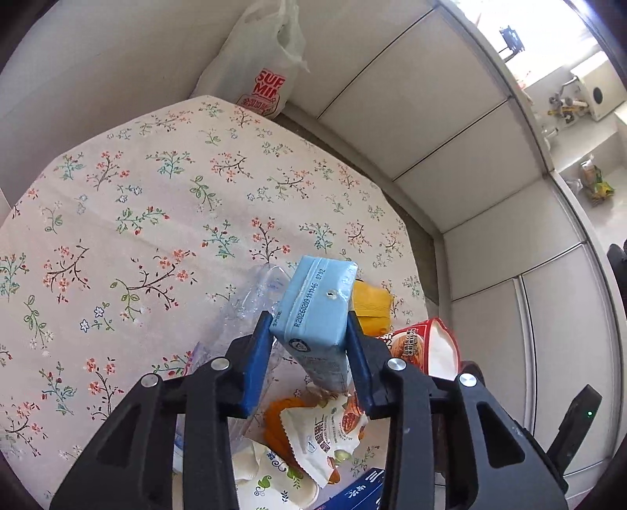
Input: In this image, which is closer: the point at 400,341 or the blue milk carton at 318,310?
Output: the blue milk carton at 318,310
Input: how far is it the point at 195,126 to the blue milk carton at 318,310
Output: about 291 millimetres
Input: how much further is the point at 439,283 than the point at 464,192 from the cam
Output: about 145 millimetres
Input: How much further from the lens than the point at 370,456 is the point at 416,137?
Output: about 531 millimetres
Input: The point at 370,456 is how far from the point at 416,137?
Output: about 925 millimetres
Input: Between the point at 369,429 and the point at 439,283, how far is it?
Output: about 944 millimetres
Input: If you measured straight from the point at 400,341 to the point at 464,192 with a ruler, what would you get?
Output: about 936 millimetres
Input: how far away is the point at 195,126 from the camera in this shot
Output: about 257 millimetres
